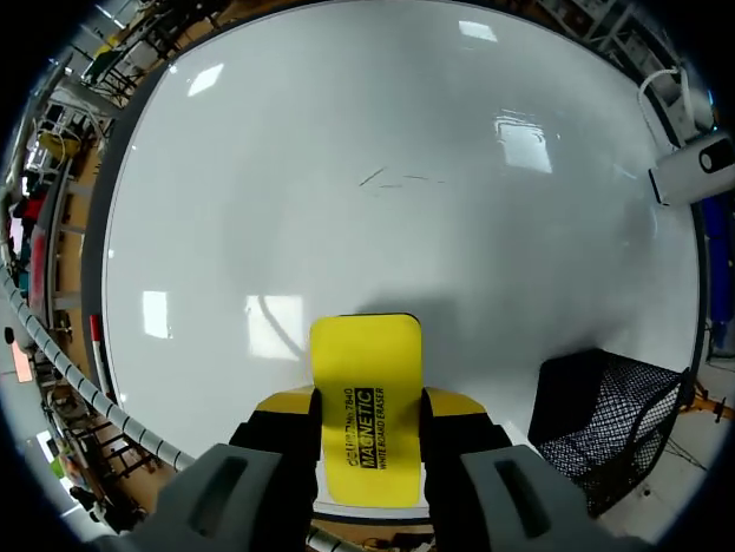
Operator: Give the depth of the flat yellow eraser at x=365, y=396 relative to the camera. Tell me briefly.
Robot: About 9.4 cm.
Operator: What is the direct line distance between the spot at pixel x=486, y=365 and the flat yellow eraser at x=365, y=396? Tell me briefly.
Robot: Straight line: 9.1 cm.
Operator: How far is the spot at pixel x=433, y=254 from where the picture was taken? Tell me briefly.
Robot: Maybe 14.7 cm.
